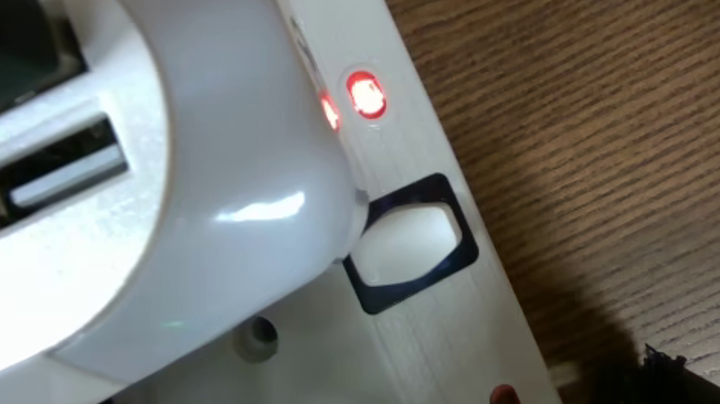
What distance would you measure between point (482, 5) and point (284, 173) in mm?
69

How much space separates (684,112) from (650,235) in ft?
0.083

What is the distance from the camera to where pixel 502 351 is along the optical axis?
0.078 meters

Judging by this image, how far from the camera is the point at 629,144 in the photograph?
0.093m

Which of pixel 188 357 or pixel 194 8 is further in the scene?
pixel 188 357

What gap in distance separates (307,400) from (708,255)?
0.081 meters

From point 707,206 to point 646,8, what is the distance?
41 mm

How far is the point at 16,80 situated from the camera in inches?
1.55

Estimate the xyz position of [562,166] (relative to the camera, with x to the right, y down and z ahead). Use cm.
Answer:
(4.0, -0.7, 9.5)

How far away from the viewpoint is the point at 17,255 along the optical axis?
1.83 inches

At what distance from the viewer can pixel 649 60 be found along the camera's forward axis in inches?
3.63

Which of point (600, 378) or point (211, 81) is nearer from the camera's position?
point (211, 81)

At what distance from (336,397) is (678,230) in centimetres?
7.3

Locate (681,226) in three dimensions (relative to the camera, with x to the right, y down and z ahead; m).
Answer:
(0.064, 0.005, 0.093)

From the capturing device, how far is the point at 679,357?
93 millimetres

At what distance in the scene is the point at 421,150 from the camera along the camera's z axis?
0.256 ft

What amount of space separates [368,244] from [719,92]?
7.6 centimetres

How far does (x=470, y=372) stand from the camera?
0.254ft

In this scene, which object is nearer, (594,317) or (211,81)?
(211,81)

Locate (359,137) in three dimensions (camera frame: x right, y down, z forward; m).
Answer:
(0.000, -0.010, 0.076)

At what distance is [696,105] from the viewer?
0.091 m
